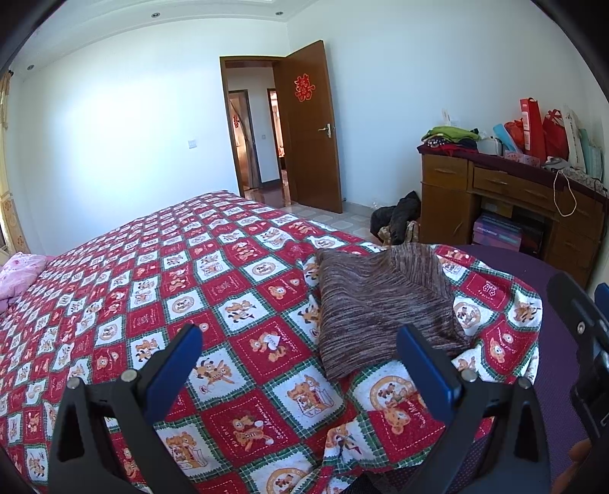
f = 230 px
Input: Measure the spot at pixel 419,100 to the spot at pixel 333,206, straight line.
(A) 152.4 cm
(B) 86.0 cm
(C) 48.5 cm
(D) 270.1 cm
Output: (A) 152.4 cm
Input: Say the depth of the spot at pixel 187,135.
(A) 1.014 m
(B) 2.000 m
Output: (B) 2.000 m
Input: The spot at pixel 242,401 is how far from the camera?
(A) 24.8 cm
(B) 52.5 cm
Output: (A) 24.8 cm
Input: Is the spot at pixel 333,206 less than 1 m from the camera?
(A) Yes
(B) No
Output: (B) No
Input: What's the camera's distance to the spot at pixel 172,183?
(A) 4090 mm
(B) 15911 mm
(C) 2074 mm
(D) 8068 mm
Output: (C) 2074 mm
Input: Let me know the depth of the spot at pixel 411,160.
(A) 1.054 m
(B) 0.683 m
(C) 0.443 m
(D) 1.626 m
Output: (D) 1.626 m
